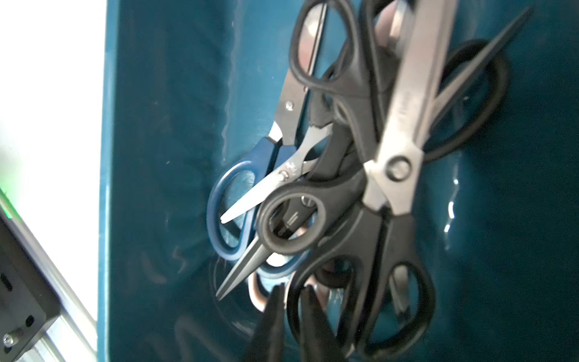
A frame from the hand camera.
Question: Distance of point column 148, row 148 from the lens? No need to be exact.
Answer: It's 0.09 metres away.

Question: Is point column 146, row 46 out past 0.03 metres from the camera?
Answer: Yes

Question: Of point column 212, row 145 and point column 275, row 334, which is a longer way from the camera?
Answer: It would be point column 212, row 145.

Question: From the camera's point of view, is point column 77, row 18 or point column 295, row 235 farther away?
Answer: Point column 77, row 18 is the farther one.

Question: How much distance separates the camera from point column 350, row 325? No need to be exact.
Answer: I'd estimate 0.09 metres.

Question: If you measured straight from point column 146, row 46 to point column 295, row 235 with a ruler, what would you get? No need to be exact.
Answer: I'd say 0.10 metres.

